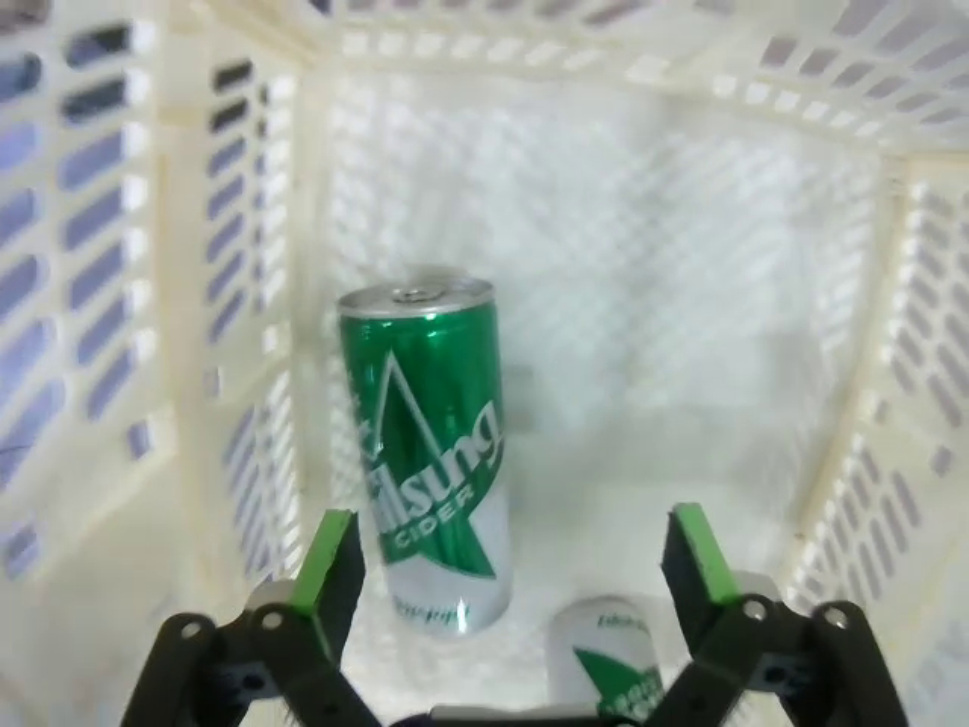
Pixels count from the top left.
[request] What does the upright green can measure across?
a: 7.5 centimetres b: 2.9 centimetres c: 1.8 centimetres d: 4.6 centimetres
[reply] d
